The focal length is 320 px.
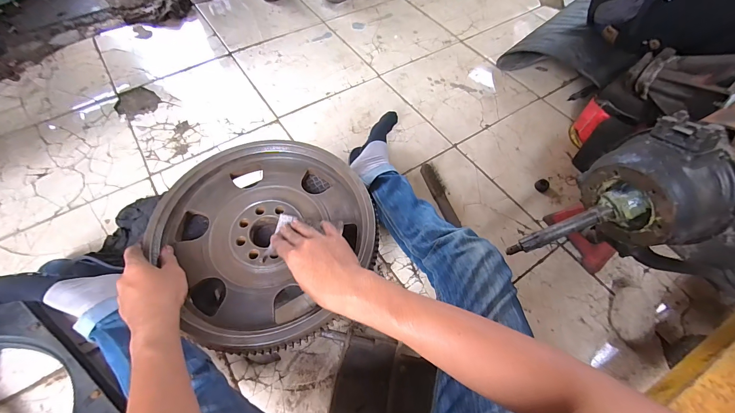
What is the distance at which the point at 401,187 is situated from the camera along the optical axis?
0.758 meters

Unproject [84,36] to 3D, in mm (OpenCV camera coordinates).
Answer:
(-1086, -652, 1222)

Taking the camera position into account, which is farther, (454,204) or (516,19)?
(516,19)

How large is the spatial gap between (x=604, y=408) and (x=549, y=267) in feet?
2.030

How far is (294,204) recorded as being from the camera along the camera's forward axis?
0.496 metres

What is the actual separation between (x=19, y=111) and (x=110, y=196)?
20.24 inches

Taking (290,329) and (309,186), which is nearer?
(290,329)

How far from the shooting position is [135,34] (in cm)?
121.2

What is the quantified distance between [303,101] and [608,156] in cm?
86.2

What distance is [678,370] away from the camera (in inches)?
22.37

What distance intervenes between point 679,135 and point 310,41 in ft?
3.749

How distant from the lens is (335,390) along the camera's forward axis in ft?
2.041

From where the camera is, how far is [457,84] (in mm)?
1132

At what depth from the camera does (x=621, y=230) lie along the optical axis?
0.543 m

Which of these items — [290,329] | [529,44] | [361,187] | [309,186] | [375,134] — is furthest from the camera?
[529,44]

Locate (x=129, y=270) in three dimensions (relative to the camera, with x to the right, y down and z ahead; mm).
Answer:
(-283, 77, 379)

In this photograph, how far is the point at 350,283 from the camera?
13.49 inches

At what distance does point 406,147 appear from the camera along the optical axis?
3.170 ft

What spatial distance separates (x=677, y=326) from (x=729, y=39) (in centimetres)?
68.8

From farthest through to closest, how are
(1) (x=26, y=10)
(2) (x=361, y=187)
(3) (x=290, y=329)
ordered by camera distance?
1. (1) (x=26, y=10)
2. (2) (x=361, y=187)
3. (3) (x=290, y=329)

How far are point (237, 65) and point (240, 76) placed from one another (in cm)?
6.0

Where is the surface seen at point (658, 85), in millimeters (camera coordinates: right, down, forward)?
(676, -282, 741)

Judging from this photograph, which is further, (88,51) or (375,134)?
(88,51)
